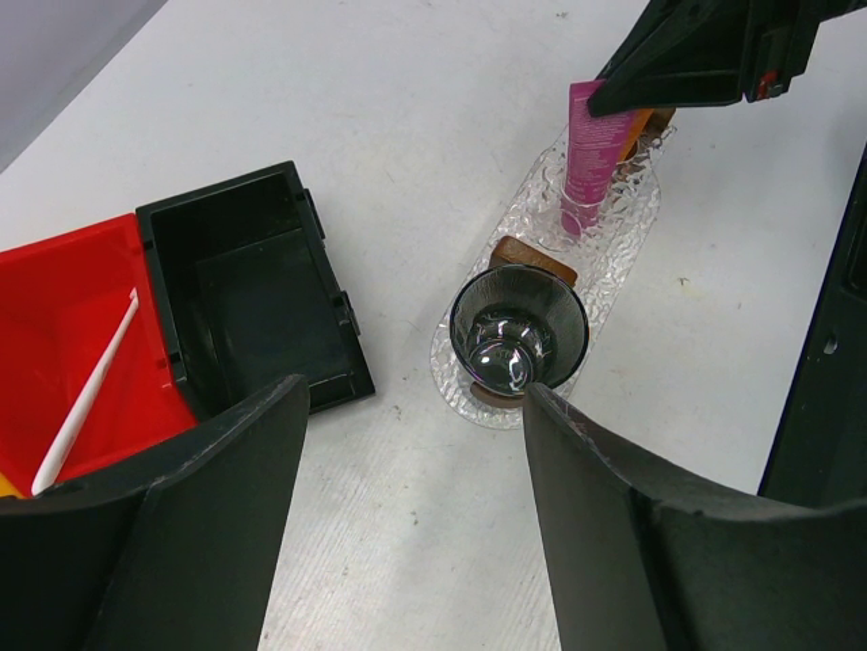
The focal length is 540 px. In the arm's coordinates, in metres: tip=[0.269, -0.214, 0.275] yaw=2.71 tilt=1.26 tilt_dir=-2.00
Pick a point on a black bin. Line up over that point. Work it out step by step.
Black bin: at (254, 308)
Going straight down, the gripper lands at: (429, 485)
Error right in the picture ≈ -0.147 m
Error up in the picture ≈ 0.138 m
Picture right, in the arm's axes = (cos(yaw), sin(yaw)) = (cos(2.71), sin(2.71)) = (-0.908, 0.418)
Picture up, in the arm's axes = (-sin(yaw), cos(yaw)) = (-0.418, -0.908)
Move = error right × picture right + error up × picture up = -0.147 × (-0.908, 0.418) + 0.138 × (-0.418, -0.908) = (0.076, -0.187) m
Target = tip + move = (0.269, -0.214) + (0.076, -0.187) = (0.345, -0.401) m
Length of the move = √(0.076² + (-0.187)²) = 0.202 m
Lined up to begin with (within 0.02 m)? 0.202 ≥ 0.02, so no
